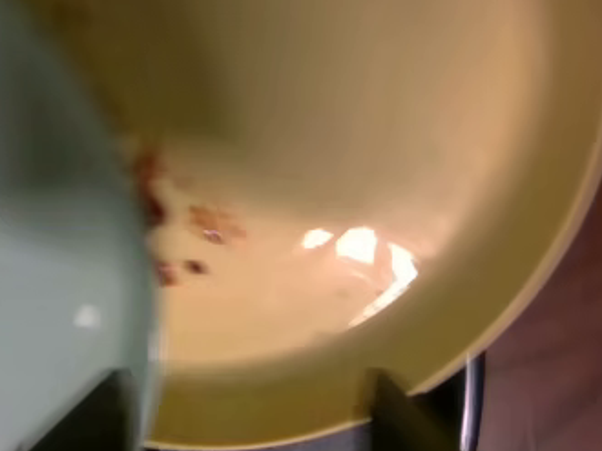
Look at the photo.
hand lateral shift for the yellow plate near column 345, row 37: right by 25 millimetres
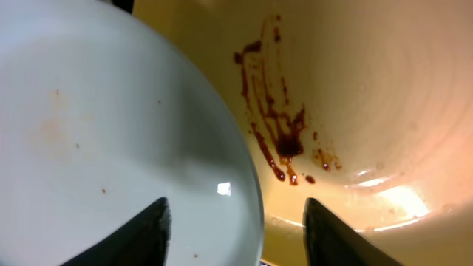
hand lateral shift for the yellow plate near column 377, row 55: right by 60 millimetres
